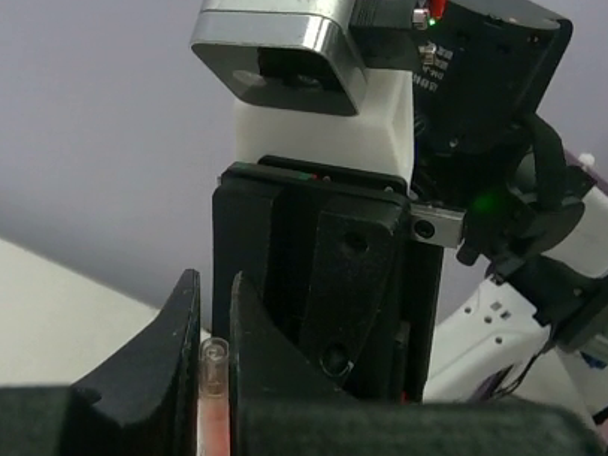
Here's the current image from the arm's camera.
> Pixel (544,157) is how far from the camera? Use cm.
Relative to the camera, pixel (544,157) sits at a depth of 27 cm.
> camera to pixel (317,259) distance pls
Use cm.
Relative to the camera, pixel (317,259) sits at a depth of 17 cm.
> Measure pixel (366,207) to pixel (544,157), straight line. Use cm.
The actual distance between pixel (366,207) and pixel (544,157) is close to 14 cm.
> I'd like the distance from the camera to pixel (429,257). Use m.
Pixel (429,257) lies at roughly 0.18 m from the camera.
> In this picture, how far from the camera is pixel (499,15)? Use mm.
The range from the camera to pixel (499,15) is 207 mm.
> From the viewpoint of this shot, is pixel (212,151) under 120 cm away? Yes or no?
Yes
